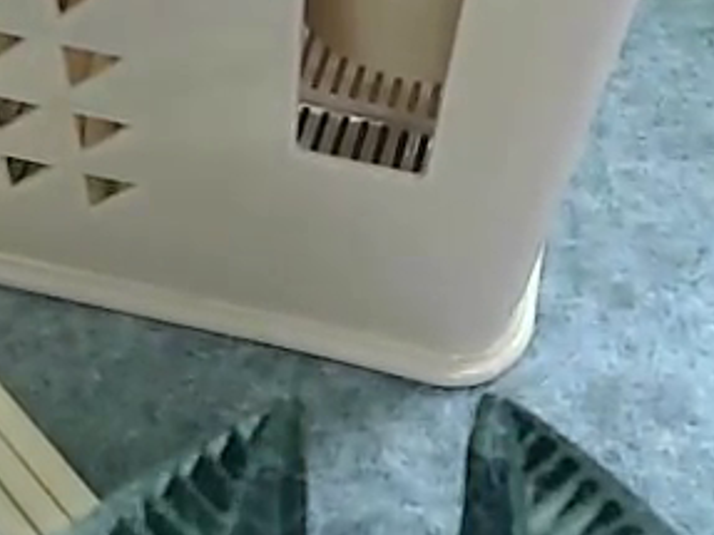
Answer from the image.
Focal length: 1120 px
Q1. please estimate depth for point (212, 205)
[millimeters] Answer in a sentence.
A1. Point (212, 205) sits 204 millimeters from the camera.

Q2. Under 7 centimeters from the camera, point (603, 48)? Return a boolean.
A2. False

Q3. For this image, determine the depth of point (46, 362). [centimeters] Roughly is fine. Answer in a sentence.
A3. Point (46, 362) sits 22 centimeters from the camera.

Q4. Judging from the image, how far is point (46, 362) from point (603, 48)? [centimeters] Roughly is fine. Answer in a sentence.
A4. Measured point to point, point (46, 362) and point (603, 48) are 12 centimeters apart.

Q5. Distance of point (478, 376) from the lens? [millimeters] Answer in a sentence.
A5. Seen from the camera, point (478, 376) lies at a depth of 224 millimeters.

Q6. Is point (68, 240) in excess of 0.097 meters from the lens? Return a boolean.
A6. True

